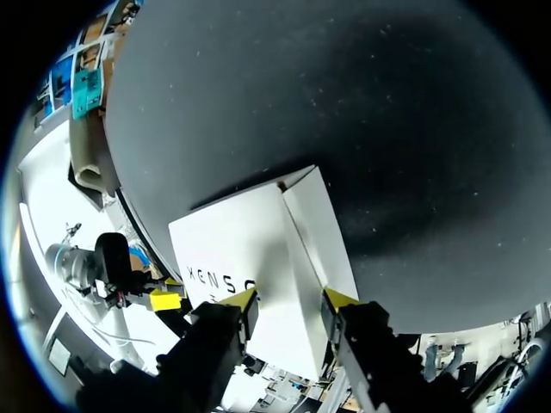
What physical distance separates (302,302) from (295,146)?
9.4 cm

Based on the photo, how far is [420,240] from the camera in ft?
0.32

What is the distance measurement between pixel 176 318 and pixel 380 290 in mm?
2896

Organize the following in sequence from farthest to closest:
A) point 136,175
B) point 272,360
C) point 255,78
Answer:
point 136,175
point 272,360
point 255,78

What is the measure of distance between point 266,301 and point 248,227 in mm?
49

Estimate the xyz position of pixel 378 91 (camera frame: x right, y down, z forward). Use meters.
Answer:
(0.047, -0.066, 0.066)

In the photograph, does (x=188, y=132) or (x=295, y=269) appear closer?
(x=295, y=269)

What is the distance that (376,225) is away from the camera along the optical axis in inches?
4.33

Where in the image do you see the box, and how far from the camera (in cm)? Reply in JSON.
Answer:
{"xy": [259, 259], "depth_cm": 10.7}

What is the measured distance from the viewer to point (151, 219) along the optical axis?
38.4 cm

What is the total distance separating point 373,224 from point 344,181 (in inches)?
1.36

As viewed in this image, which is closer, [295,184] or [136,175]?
[295,184]

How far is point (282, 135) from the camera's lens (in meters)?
0.11

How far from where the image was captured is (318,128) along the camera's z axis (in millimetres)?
95

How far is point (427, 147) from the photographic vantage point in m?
0.07

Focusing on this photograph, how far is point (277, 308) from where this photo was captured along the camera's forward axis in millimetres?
103

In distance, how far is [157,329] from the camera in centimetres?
201.0

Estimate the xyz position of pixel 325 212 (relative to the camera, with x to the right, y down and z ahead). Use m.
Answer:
(0.024, -0.005, 0.112)
